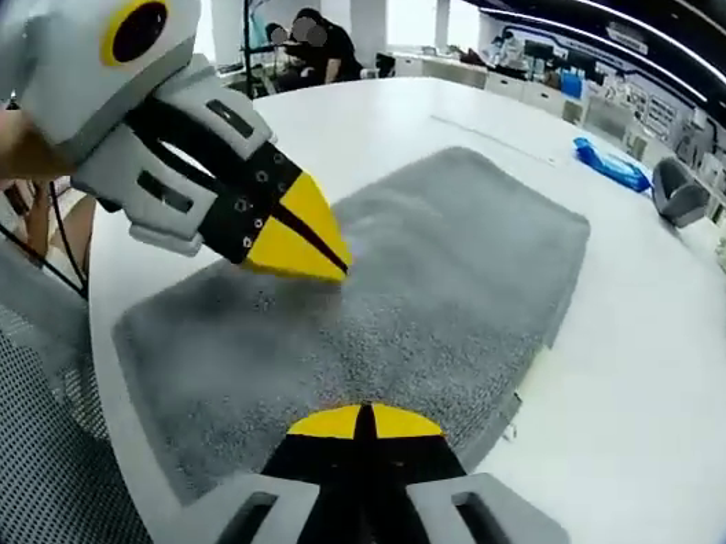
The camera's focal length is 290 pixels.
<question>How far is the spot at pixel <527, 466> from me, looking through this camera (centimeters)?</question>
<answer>9.9 centimeters</answer>
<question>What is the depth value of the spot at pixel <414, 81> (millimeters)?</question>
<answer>861 millimeters</answer>
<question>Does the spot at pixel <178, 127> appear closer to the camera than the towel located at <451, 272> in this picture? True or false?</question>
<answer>True</answer>
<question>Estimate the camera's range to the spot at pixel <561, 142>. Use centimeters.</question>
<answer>48.1 centimeters</answer>
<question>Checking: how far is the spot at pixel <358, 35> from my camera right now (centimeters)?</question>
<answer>313.8 centimeters</answer>
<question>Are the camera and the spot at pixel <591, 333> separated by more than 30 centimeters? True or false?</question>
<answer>False</answer>
